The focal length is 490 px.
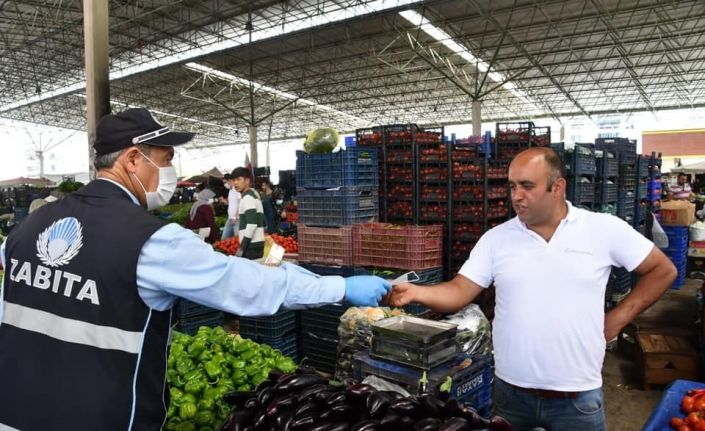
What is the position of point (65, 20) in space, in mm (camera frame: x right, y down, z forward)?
(-9783, -6647, 16547)

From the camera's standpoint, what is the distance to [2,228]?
13.3 meters

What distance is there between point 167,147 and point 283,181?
1461 cm

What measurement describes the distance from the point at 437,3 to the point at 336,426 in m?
14.3

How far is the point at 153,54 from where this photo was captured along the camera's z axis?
2014cm

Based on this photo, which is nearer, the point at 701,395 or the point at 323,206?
the point at 701,395

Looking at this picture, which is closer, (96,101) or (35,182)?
(96,101)

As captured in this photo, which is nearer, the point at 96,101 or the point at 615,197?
the point at 96,101

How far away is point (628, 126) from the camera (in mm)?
32688

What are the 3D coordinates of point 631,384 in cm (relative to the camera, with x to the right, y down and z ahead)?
(286, 174, 498)

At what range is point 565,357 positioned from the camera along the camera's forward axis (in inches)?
83.7

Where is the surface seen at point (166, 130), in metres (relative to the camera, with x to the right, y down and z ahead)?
(-0.69, -0.31, 1.79)

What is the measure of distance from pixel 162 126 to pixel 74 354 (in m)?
0.83

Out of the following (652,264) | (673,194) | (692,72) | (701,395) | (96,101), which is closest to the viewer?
(652,264)

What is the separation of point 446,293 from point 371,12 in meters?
13.1

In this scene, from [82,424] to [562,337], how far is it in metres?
1.85

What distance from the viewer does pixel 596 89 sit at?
25.6 meters

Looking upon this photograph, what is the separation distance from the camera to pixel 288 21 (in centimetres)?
1588

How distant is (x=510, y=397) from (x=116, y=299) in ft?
5.82

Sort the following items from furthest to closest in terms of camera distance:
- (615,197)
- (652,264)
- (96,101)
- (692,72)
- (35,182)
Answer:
(35,182) > (692,72) > (615,197) > (96,101) > (652,264)

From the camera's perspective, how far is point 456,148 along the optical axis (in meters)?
6.27

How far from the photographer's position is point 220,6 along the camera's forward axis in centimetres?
1552

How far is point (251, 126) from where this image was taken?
2491 centimetres
